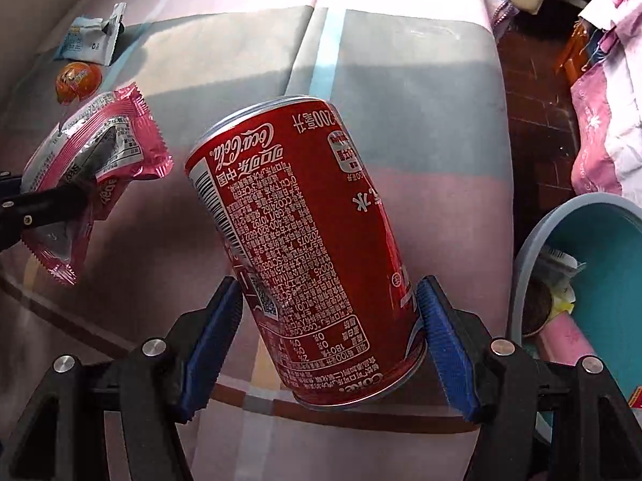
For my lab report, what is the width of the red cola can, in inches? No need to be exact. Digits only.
2
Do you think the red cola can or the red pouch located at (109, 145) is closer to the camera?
red cola can
